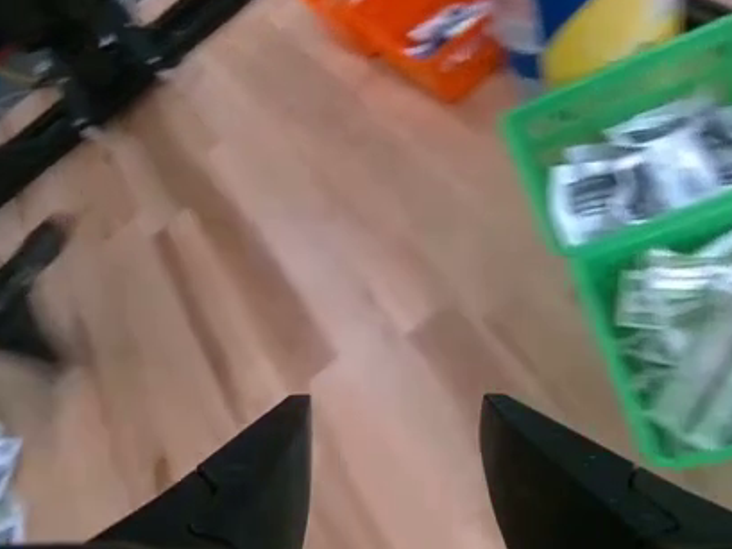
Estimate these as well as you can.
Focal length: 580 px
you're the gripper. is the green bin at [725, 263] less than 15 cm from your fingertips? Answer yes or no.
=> no
